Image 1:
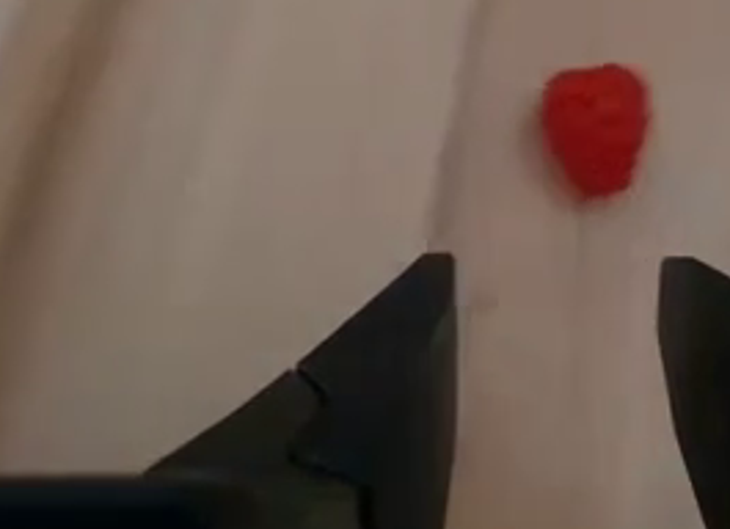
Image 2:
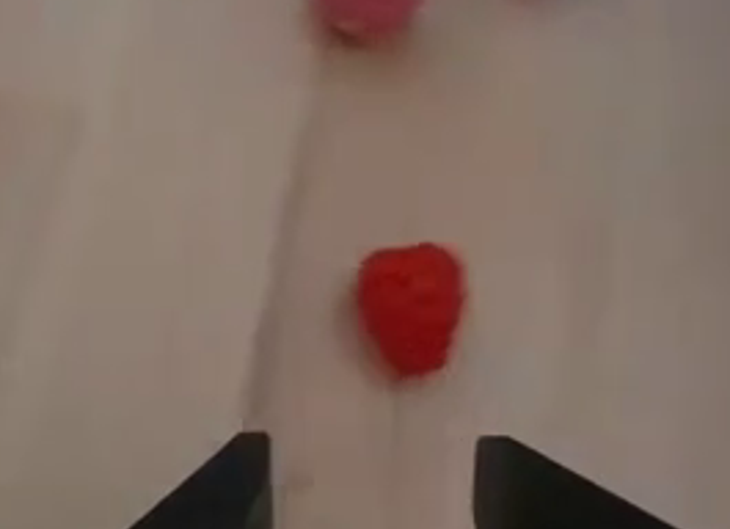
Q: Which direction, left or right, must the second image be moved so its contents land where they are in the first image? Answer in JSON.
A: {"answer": "right"}
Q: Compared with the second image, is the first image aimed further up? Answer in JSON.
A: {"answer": "no"}
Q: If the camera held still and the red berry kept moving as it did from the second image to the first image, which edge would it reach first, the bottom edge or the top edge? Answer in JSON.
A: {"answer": "the top edge"}
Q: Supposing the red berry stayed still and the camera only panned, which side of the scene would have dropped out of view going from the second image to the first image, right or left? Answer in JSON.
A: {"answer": "right"}
